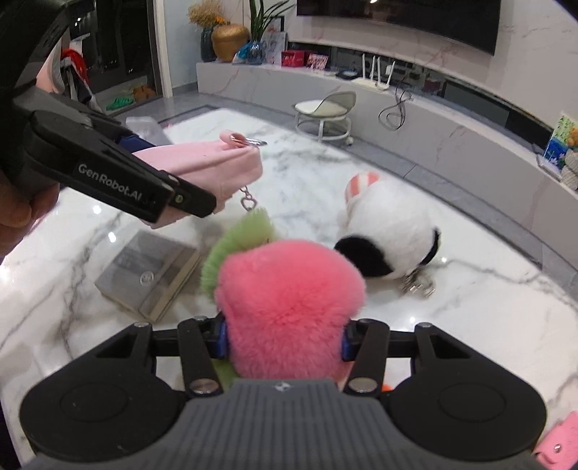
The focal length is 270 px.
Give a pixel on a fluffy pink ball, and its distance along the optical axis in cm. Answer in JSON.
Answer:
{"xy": [289, 307], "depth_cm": 9.3}

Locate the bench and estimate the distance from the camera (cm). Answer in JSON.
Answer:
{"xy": [470, 318], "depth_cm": 20.8}

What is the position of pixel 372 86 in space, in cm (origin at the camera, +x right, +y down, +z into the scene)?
(46.2, -81.9, 119.4)

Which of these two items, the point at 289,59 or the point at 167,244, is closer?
the point at 167,244

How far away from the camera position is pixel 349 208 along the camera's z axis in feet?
0.82

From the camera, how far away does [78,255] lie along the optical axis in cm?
25.6

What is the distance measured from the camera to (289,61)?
1560 mm

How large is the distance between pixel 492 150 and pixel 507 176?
0.14 meters

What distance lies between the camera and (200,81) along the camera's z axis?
6.831 ft

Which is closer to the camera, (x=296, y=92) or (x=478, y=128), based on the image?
(x=478, y=128)

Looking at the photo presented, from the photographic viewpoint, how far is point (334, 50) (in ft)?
4.62

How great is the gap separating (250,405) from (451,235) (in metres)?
0.32

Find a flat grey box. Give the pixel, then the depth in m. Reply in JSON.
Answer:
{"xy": [148, 275], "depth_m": 0.222}

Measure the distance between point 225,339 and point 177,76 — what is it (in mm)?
2793

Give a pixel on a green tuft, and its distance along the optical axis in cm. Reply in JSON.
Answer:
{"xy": [238, 250], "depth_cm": 12.1}

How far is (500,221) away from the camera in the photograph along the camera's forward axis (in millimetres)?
946

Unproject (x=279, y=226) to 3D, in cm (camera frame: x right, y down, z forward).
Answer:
(-0.5, -1.8, 29.2)

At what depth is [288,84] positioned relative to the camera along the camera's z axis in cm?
151.4

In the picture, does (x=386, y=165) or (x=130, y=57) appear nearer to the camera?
(x=386, y=165)

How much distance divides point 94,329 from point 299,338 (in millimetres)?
214

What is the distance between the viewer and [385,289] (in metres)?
0.23

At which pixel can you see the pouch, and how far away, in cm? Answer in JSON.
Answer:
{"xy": [213, 170], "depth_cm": 18.3}

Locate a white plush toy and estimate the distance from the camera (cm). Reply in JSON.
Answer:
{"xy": [390, 231], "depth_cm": 20.1}
